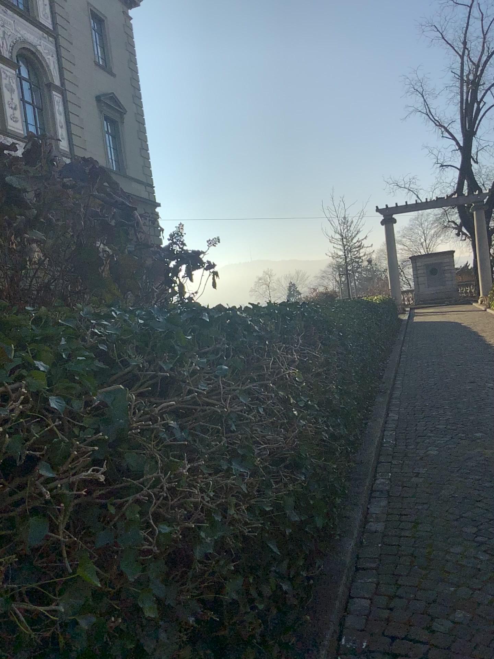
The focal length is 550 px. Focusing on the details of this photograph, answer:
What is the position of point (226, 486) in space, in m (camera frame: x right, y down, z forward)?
(-0.07, 0.56, 1.87)

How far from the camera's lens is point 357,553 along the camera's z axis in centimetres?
322

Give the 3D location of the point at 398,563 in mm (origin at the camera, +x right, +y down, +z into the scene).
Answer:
(856, 1350, 3062)

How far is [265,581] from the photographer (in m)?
1.90

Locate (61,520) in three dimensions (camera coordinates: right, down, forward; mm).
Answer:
(-371, 398, 1102)

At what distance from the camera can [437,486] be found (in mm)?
4078

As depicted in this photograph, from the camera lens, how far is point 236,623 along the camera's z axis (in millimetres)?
1706

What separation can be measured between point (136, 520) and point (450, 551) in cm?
244

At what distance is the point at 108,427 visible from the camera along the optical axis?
4.55 ft

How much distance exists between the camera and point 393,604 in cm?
269

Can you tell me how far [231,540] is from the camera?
1.63 meters

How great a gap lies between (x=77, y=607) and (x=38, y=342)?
62 centimetres

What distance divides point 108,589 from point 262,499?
102 centimetres

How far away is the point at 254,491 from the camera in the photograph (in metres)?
2.10

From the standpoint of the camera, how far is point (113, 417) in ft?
4.61
